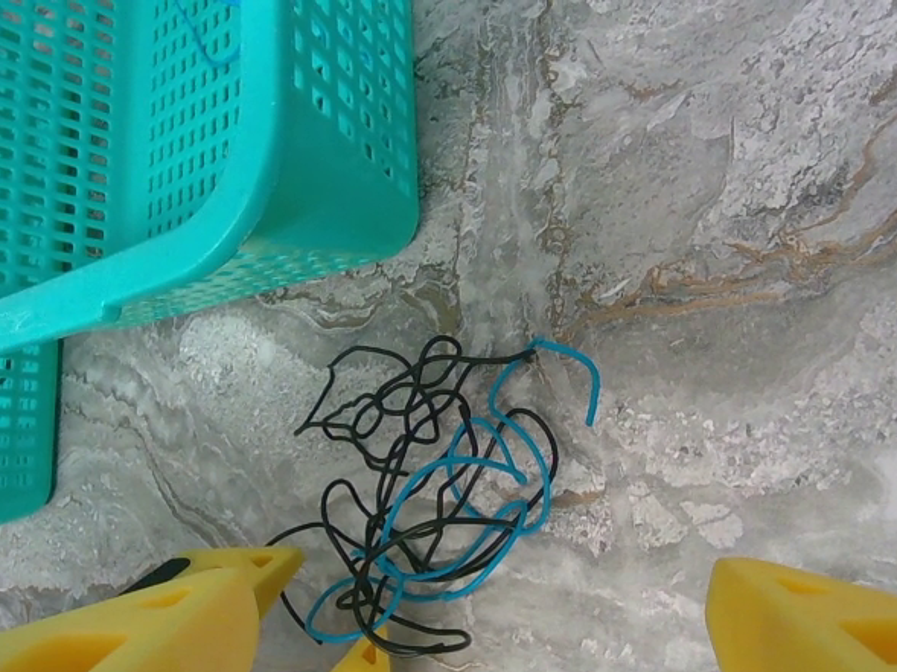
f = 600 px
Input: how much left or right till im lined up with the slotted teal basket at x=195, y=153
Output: 144 millimeters to the left
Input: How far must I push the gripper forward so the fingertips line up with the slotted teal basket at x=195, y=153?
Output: 254 millimeters
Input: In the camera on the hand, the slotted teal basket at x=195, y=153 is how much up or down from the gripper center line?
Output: 41 millimeters up
